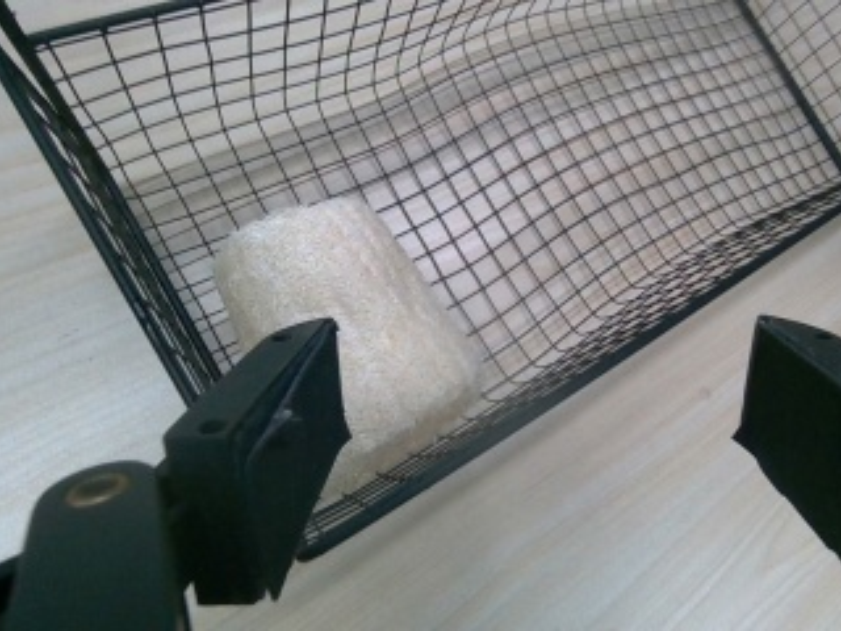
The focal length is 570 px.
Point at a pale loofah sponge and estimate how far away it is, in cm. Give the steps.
Position in the image: (314, 264)
Opposite edges: (282, 211), (415, 447)
Apparent span = √((415 - 282)² + (447 - 211)²) = 271 px
True span ≈ 7.9 cm
Distance = focal length × true span / apparent span = 570 × 7.9 / 271 = 16.6 cm
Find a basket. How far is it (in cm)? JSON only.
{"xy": [595, 151], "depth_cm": 28.6}
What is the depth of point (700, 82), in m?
0.32
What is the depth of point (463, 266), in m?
0.25
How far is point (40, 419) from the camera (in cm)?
18.4
